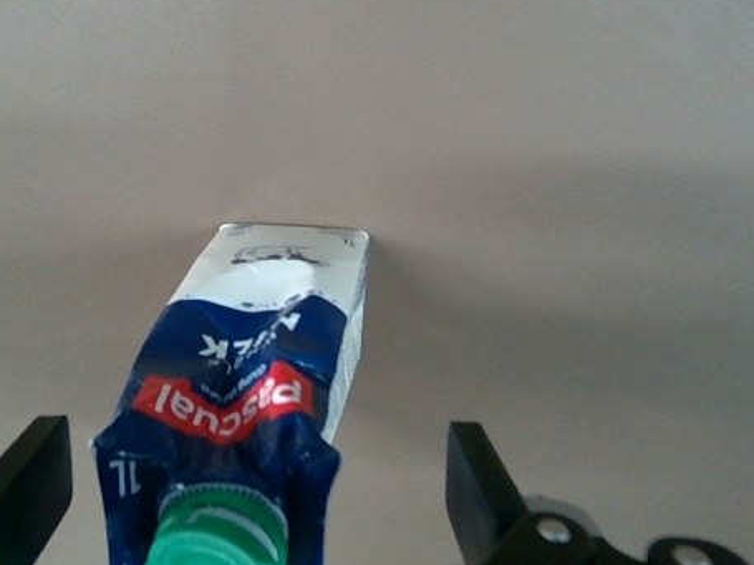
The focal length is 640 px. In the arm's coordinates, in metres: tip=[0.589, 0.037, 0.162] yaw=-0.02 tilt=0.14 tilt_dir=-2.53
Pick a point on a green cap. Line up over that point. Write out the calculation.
Green cap: pixel (221, 547)
Where the gripper would land: (265, 436)
Error right in the picture ≈ -0.005 m
Error up in the picture ≈ -0.008 m
Picture right, in the arm's axes = (cos(yaw), sin(yaw)) = (cos(-0.02), sin(-0.02)) = (1.000, -0.020)
Picture up, in the arm's axes = (-sin(yaw), cos(yaw)) = (0.020, 1.000)
Move = error right × picture right + error up × picture up = -0.005 × (1.000, -0.020) + (-0.008) × (0.020, 1.000) = (-0.005, -0.008) m
Target = tip + move = (0.589, 0.037) + (-0.005, -0.008) = (0.584, 0.029) m
Length of the move = √((-0.005)² + (-0.008)²) = 0.009 m
Lined up before the move (within 0.02 m)? 0.009 < 0.02, so yes
